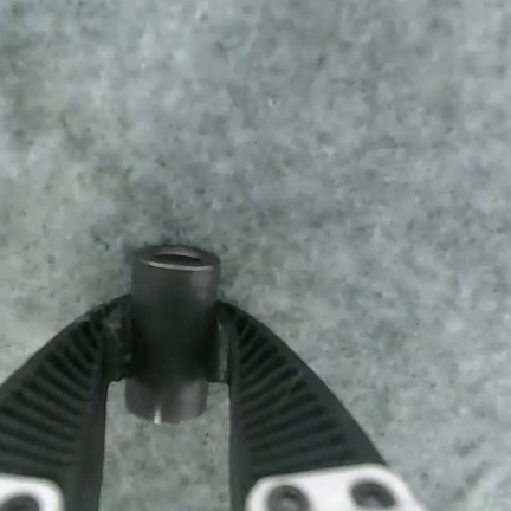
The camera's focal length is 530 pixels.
the black sleeve @ (172, 293) width, estimated - 18 mm.
the black sleeve @ (172, 293) len - 37 mm.
the black sleeve @ (172, 293) distance from viewpoint - 106 mm.
